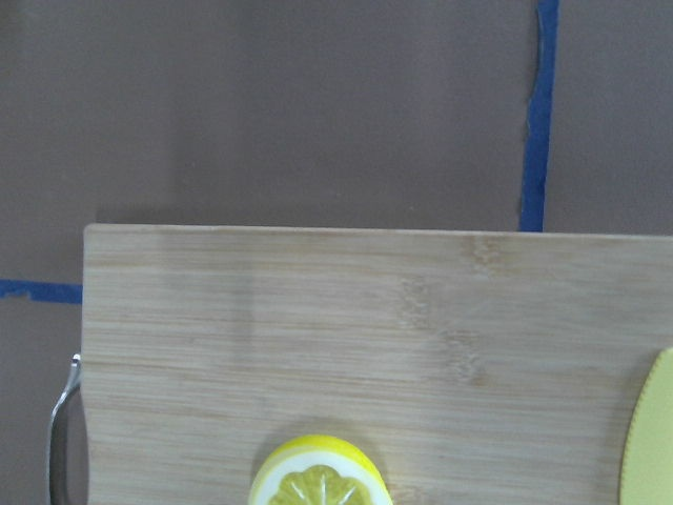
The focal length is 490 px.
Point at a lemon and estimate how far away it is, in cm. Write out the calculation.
Position in the image: (313, 468)
Opposite edges: (260, 469), (376, 469)
Apparent size = 376 - 260 = 116 px
Real size ≈ 5.3 cm
Depth = focal length × real size / apparent size = 490 × 5.3 / 116 = 22.4 cm
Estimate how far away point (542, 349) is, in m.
0.22
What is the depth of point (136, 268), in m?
0.24
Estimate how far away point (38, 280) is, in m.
0.26
